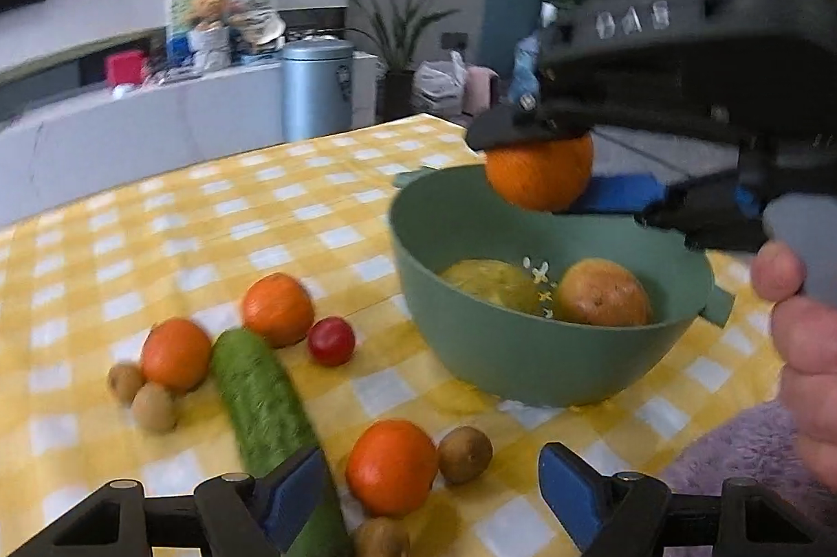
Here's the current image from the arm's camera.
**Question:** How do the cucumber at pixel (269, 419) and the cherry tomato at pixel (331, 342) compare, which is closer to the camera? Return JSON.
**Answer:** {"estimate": "cucumber"}

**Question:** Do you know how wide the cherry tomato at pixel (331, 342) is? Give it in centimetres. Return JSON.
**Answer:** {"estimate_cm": 2.7}

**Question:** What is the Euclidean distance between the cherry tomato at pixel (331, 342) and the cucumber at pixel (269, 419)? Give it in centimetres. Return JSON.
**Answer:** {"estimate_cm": 7.8}

